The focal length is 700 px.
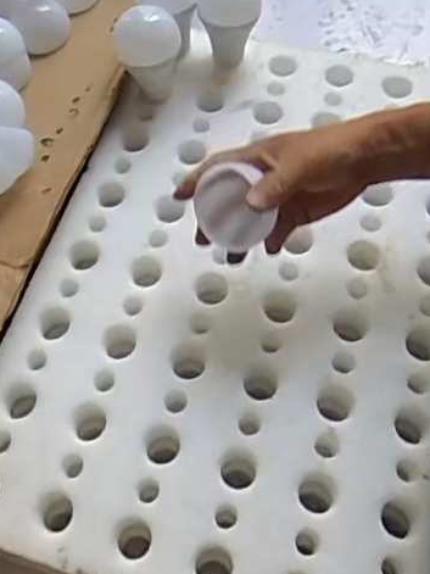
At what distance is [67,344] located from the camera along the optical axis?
1.966 ft

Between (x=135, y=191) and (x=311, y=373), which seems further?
(x=135, y=191)

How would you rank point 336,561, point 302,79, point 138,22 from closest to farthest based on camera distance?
point 336,561, point 138,22, point 302,79

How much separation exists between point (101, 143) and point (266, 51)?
22.2 centimetres

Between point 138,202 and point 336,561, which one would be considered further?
point 138,202

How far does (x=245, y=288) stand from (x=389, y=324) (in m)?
0.126

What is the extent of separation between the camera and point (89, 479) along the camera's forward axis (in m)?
0.547

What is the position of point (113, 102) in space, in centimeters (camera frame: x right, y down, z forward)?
(-10.4, -18.9, 70.0)

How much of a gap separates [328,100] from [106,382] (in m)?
0.372

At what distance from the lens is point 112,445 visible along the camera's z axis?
1.840ft

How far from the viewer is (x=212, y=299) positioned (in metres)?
0.644

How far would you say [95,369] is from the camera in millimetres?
589

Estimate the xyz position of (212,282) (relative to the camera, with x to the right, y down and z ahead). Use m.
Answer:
(-0.002, -0.005, 0.625)

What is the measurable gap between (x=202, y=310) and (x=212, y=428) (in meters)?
0.101

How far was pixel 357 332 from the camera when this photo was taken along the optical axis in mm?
609

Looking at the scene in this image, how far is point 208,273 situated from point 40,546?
253mm

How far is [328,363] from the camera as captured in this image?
1.952ft

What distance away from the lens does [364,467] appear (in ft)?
1.827

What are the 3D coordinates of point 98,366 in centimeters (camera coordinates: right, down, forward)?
(-9.8, 6.5, 59.1)

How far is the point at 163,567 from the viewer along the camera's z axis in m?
0.524

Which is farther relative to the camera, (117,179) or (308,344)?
(117,179)

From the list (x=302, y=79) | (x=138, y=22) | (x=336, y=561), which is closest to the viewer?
(x=336, y=561)

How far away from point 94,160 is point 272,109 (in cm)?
19.4
